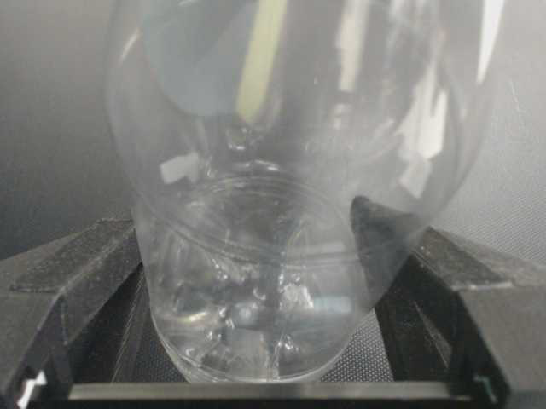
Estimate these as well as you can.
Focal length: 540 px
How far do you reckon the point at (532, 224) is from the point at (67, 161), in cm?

15.7 centimetres

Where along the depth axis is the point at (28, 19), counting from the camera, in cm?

22.5 centimetres

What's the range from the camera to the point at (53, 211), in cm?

17.6 centimetres

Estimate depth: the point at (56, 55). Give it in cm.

21.3 centimetres

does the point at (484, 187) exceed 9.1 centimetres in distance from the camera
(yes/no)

yes

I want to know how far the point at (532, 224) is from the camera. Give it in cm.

17.7 centimetres

